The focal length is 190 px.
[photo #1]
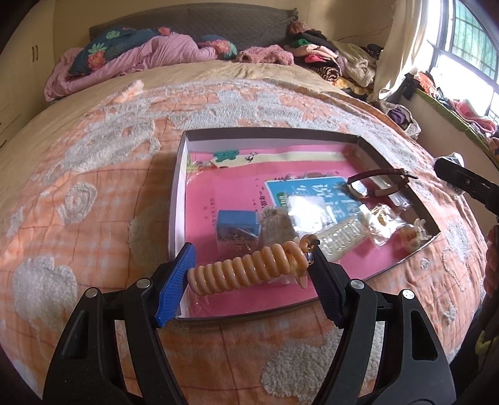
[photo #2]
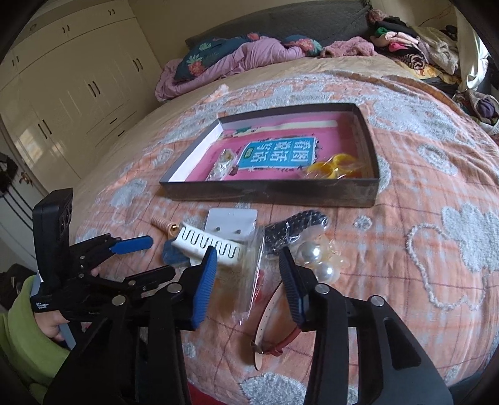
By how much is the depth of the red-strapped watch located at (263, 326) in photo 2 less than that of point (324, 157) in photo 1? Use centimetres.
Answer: 14.3 centimeters.
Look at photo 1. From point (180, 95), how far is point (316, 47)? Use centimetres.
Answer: 137.4 centimeters.
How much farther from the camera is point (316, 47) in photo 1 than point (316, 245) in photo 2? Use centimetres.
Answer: 97.3 centimeters.
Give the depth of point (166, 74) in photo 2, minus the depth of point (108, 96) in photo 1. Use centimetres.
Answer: 93.4 centimeters.
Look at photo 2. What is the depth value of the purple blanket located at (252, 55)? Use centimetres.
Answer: 114.0 centimeters.
